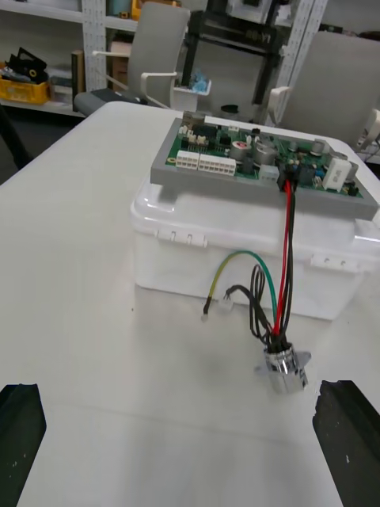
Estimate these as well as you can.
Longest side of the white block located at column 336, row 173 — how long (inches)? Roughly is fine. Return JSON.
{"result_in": 1}

